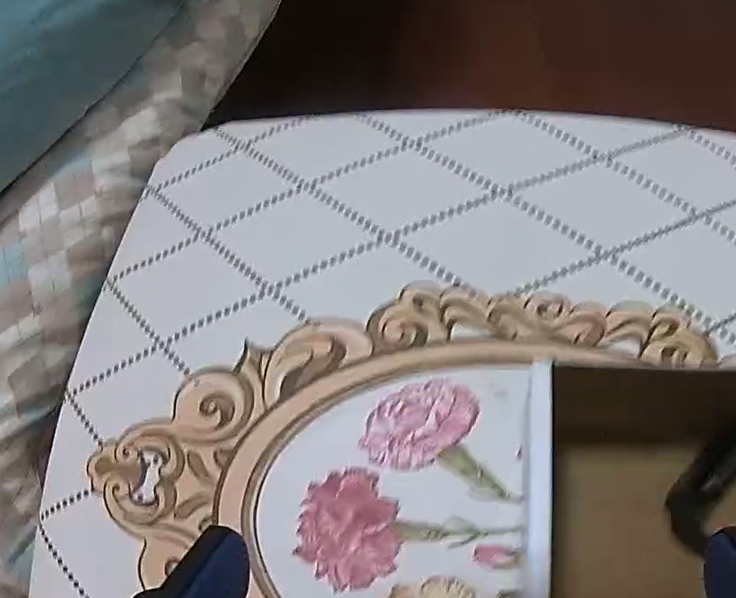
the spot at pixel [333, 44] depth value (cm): 115
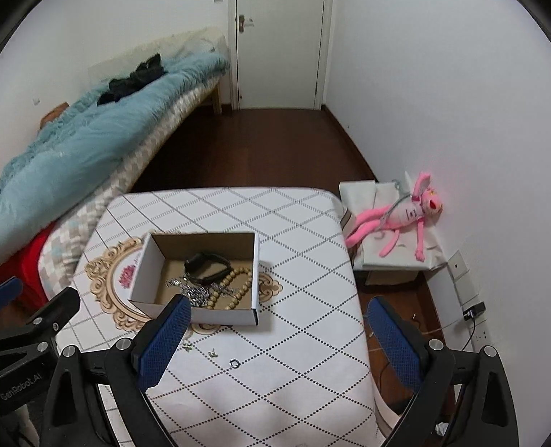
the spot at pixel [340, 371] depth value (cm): 25
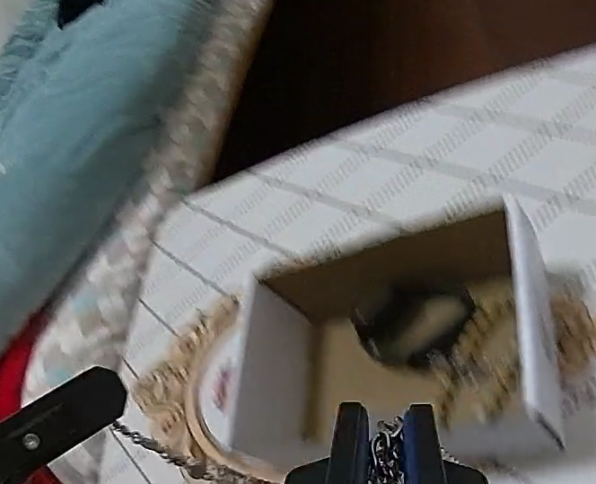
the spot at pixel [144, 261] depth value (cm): 64
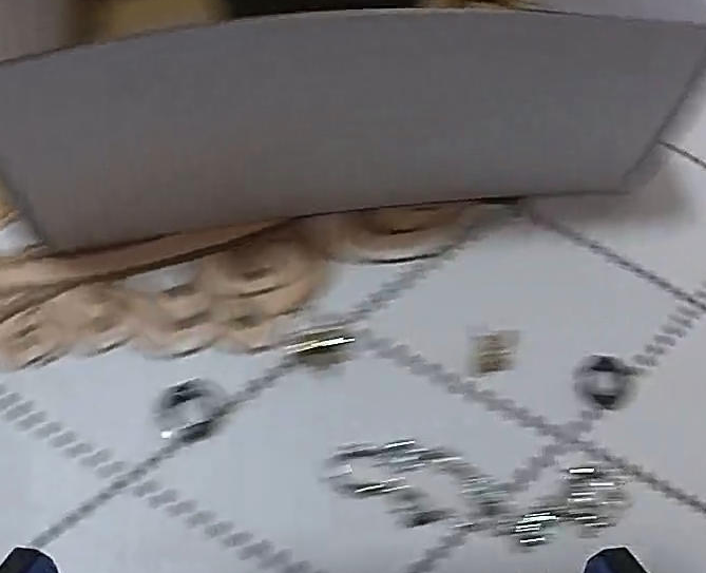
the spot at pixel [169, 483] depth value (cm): 14
